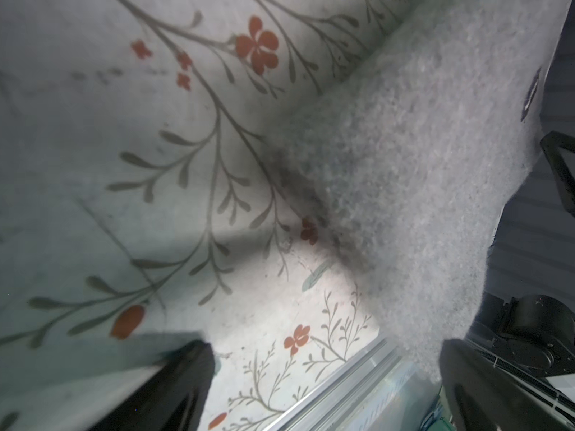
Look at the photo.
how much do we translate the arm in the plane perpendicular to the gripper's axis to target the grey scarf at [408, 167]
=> 30 mm right and 63 mm up to line up with the grey scarf at [408, 167].
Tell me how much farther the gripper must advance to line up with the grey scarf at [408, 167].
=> Something like 20 mm.
